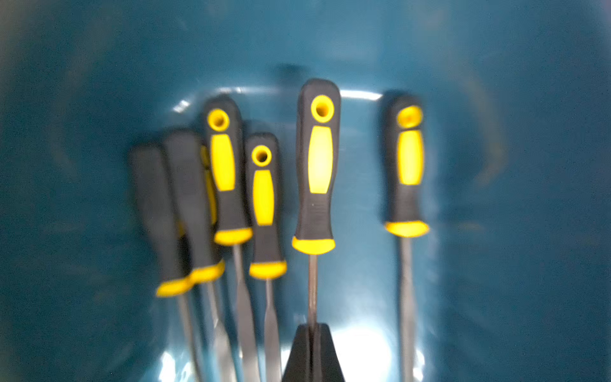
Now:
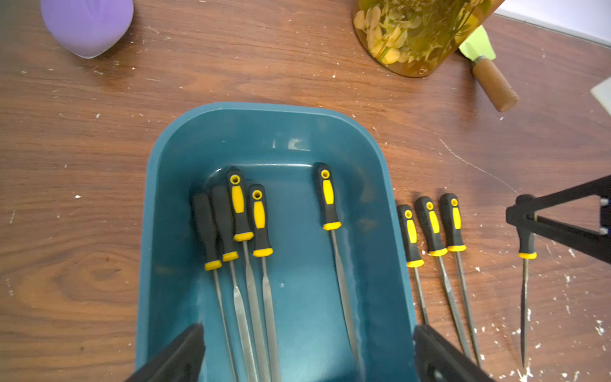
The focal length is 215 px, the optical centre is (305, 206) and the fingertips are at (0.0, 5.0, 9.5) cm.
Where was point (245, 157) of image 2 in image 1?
[244, 71]
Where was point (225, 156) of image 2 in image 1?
[201, 68]
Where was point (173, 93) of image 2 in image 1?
out of view
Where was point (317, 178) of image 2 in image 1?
[389, 126]
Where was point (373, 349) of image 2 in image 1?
out of view
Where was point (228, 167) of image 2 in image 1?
[208, 92]
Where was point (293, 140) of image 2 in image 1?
[346, 41]
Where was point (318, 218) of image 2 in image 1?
[379, 210]
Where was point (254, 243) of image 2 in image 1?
[253, 250]
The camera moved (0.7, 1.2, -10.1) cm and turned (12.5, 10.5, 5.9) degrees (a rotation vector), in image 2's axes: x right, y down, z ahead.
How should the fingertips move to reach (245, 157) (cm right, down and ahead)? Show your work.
In image 1: (244, 71)
Lens distortion: small
Corrected for the turn = (244, 71) rotated by (-12.5, -10.5, -5.9) degrees = (196, 131)
Shift in x = 196 - 245 = -49 px
Pixels from centre = 196 - 305 = -109 px
Depth = (focal length * move right - pixels from centre * move ahead) / shift = (215 * 0.7 - (-109) * (-10.1)) / (-49) = (150.5 - 1100.9) / (-49) = -950.4 / (-49) = 19.4 cm
Right of the camera ~ -5.4 cm
Down from the camera ~ -4.2 cm
From the fingertips = (right, down, depth) - fingertips = (-5.4, -4.2, 19.4) - (0.0, 5.0, 9.5) = (-5.4, -9.2, 9.9) cm
Would closing now pinch that exact spot? no
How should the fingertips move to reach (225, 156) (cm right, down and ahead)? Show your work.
In image 1: (201, 68)
Lens distortion: small
Corrected for the turn = (201, 68) rotated by (-12.5, -10.5, -5.9) degrees = (150, 129)
Shift in x = 150 - 225 = -75 px
Pixels from centre = 150 - 305 = -155 px
Depth = (focal length * move right - pixels from centre * move ahead) / shift = (215 * 0.7 - (-155) * (-10.1)) / (-75) = (150.5 - 1565.5) / (-75) = -1415 / (-75) = 18.9 cm
Right of the camera ~ -7.0 cm
Down from the camera ~ -4.1 cm
From the fingertips = (right, down, depth) - fingertips = (-7.0, -4.1, 18.9) - (0.0, 5.0, 9.5) = (-7.0, -9.1, 9.4) cm
Would closing now pinch that exact spot? no
